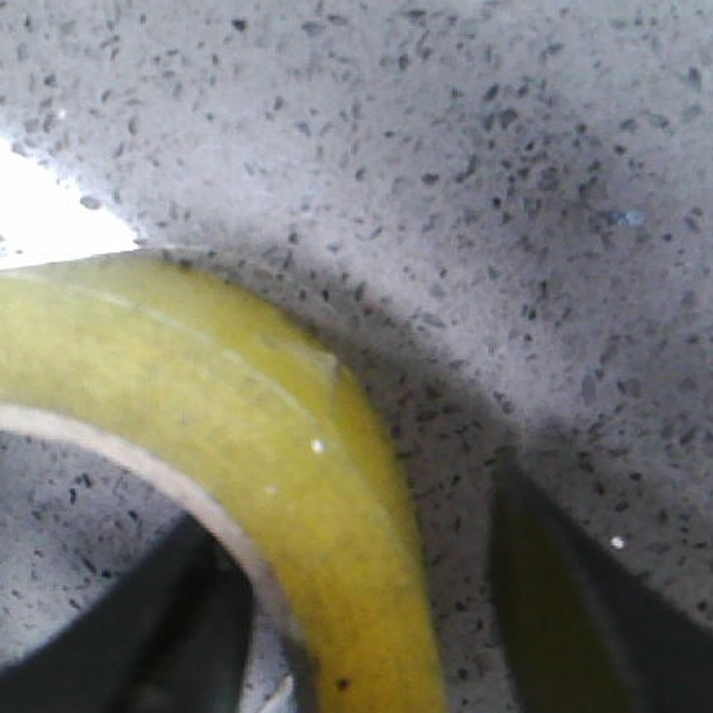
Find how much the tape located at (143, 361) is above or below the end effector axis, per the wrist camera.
up: 36 mm
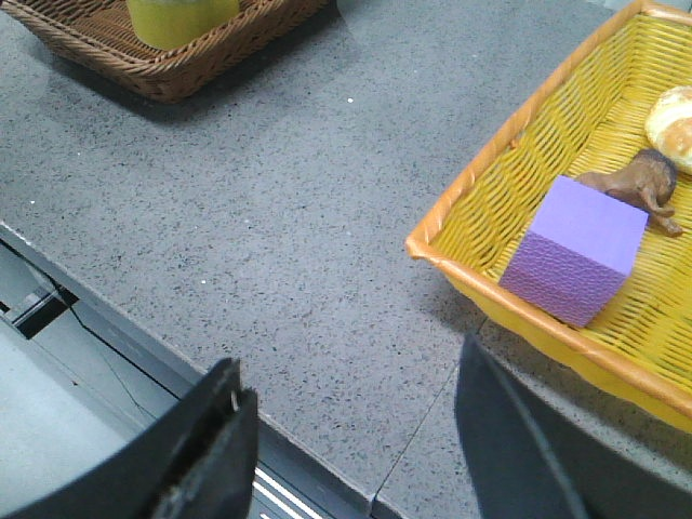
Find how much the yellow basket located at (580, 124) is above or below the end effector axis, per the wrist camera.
up: 8 mm
